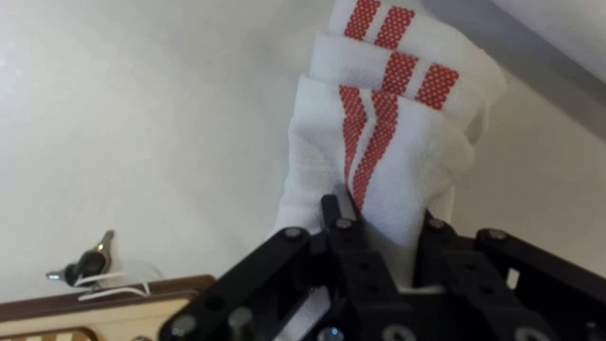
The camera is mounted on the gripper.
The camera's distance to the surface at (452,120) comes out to five inches.
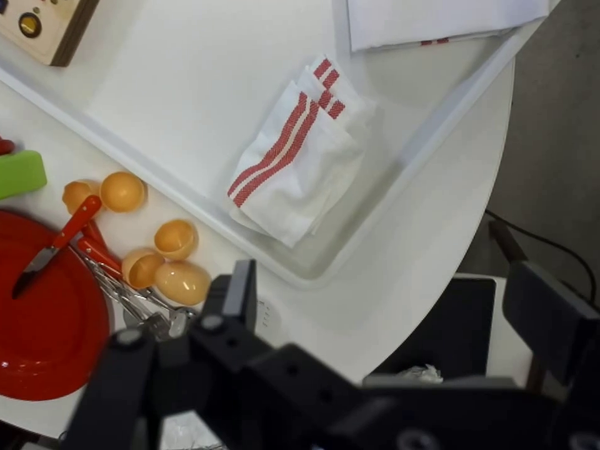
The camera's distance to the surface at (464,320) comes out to thirty-four inches.
